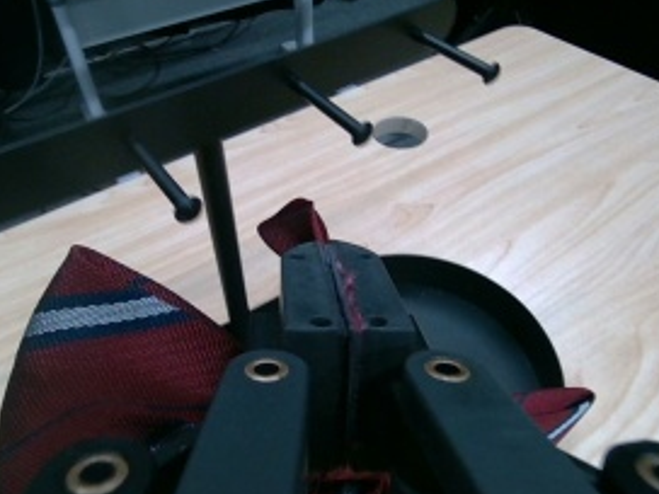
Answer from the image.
the point at x=39, y=37 observed depth: 164 cm
the point at x=483, y=480 observed depth: 5 cm
the point at x=456, y=115 / the point at x=119, y=83 distance: 163 cm
estimated 3D distance, the point at x=483, y=480 to the point at x=39, y=37: 199 cm
depth difference (the point at x=456, y=115 farther than the point at x=219, y=202): 29 cm
